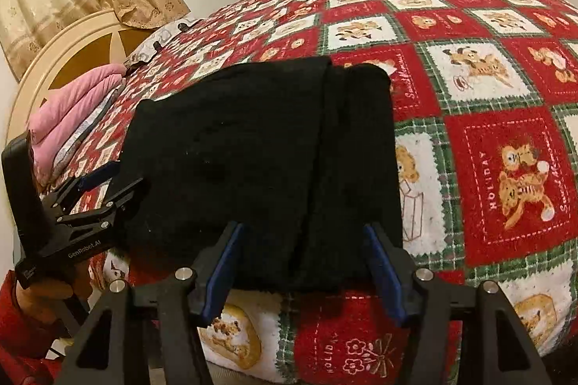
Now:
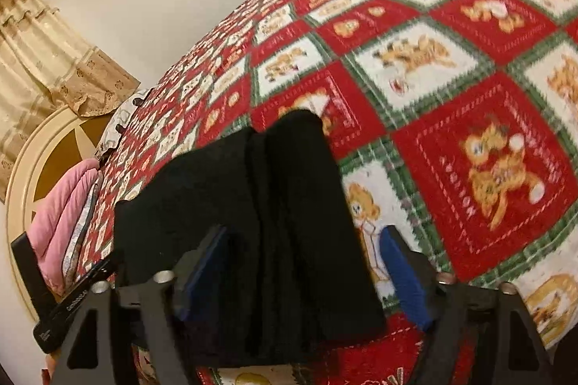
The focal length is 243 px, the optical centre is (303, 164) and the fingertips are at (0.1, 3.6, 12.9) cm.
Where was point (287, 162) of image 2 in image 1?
[353, 100]
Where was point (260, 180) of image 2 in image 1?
[326, 103]
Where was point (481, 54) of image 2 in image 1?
[534, 88]
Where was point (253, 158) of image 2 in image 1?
[326, 85]
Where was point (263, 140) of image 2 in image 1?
[344, 71]
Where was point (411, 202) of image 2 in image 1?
[447, 178]
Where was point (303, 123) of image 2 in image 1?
[376, 77]
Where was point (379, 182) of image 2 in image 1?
[424, 152]
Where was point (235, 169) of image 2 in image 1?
[307, 84]
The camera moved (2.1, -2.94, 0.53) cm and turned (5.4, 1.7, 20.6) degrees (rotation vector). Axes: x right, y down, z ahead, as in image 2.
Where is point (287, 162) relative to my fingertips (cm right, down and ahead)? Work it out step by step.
In image 1: (353, 100)
Lens distortion: small
With the camera's turn undone = (353, 100) rotated by (-5.4, -1.7, -20.6) degrees = (324, 112)
Parallax in y = 112 − 162 = -50 px
Pixels from centre = 112 − 164 = -52 px
Depth = (focal length × move down − pixels from centre × move ahead) ÷ parallax = (243 × (-2.94) − (-52) × 0.53) ÷ (-50) = (-714.42 − (-27.56)) ÷ (-50) = -686.86 ÷ (-50) = 13.7 cm
Right of the camera = (x − centre x) × depth ÷ focal length = (287 − 303) × 13.7 ÷ 243 = -0.9 cm
Down from the camera = (y − centre y) × depth ÷ focal length = (162 − 164) × 13.7 ÷ 243 = -0.1 cm
Offset = (right, down, depth) − fingertips = (-0.9, -0.1, 13.7) − (0.1, 3.6, 12.9) = (-1.0, -3.7, 0.8) cm
Between the fingers? no
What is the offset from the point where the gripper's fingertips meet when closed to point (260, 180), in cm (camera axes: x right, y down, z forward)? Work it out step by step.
In image 1: (326, 103)
Lens distortion: small
With the camera's turn undone = (326, 103) rotated by (-5.4, -1.7, -20.6) degrees = (300, 124)
Parallax in y = 124 − 180 = -56 px
Pixels from centre = 124 − 164 = -40 px
Depth = (focal length × move down − pixels from centre × move ahead) ÷ parallax = (243 × (-2.94) − (-40) × 0.53) ÷ (-56) = (-714.42 − (-21.2)) ÷ (-56) = -693.22 ÷ (-56) = 12.4 cm
Right of the camera = (x − centre x) × depth ÷ focal length = (260 − 303) × 12.4 ÷ 243 = -2.2 cm
Down from the camera = (y − centre y) × depth ÷ focal length = (180 − 164) × 12.4 ÷ 243 = 0.8 cm
Offset = (right, down, depth) − fingertips = (-2.2, 0.8, 12.4) − (0.1, 3.6, 12.9) = (-2.3, -2.8, -0.5) cm
Between the fingers? no
